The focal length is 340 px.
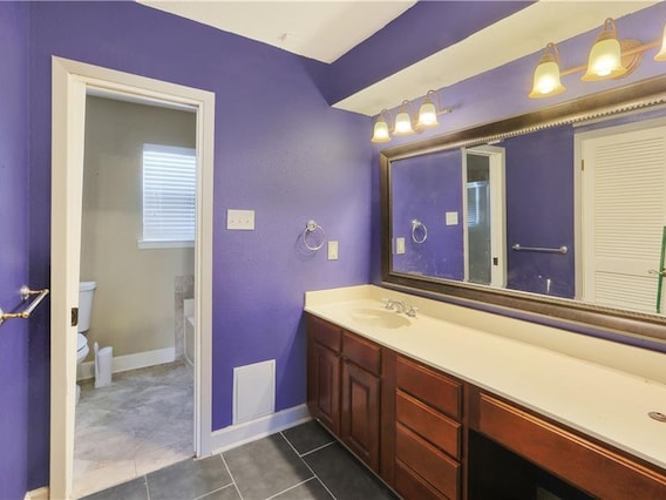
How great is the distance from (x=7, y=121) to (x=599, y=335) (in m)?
2.35

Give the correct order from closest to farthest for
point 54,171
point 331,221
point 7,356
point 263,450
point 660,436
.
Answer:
1. point 660,436
2. point 7,356
3. point 54,171
4. point 263,450
5. point 331,221

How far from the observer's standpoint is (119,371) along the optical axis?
302 cm

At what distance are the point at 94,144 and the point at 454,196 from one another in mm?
2968

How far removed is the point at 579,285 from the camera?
1401 mm

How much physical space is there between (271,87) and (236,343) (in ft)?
5.24

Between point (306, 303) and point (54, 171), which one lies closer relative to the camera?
point (54, 171)

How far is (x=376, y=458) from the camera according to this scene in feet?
5.50

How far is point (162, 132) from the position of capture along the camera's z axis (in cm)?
317

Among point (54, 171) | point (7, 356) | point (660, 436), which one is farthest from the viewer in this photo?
point (54, 171)

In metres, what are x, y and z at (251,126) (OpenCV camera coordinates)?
(-0.49, -0.75, 2.04)

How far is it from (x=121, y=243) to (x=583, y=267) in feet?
11.1

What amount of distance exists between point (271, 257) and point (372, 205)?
0.88m

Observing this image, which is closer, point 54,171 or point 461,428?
point 461,428

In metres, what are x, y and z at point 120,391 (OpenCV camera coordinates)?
(-1.70, 1.13, 2.68)

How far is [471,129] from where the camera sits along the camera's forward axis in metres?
1.80

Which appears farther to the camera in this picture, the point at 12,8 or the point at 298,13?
the point at 298,13

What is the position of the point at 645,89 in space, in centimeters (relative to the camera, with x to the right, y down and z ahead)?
(110, -57, 118)

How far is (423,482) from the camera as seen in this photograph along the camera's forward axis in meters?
1.42

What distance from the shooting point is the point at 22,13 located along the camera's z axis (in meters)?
1.40

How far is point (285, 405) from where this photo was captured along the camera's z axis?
2.24 meters

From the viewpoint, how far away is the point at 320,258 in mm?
2332

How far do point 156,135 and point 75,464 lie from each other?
2599mm
